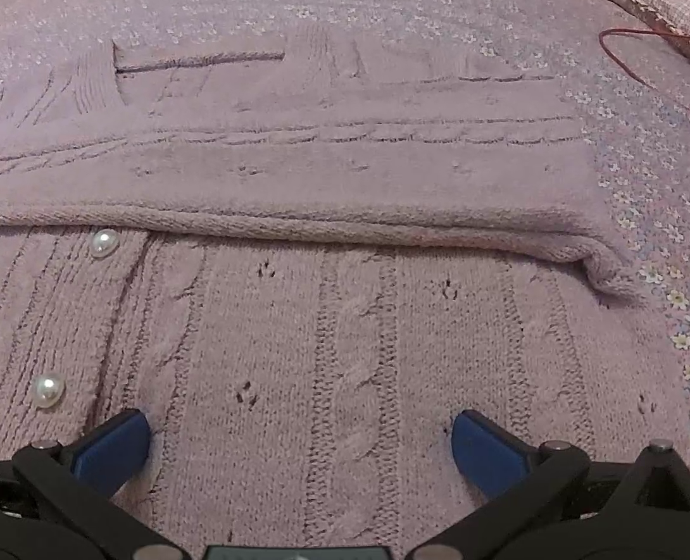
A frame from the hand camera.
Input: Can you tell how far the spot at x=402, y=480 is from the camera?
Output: About 12.7 centimetres.
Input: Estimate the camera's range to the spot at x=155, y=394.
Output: About 14.0 centimetres.
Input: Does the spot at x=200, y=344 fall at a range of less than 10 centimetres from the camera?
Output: No.
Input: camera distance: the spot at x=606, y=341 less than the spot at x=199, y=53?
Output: Yes.
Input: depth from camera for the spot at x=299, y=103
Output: About 25.1 centimetres.
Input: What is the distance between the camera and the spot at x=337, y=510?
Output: About 12.1 centimetres.
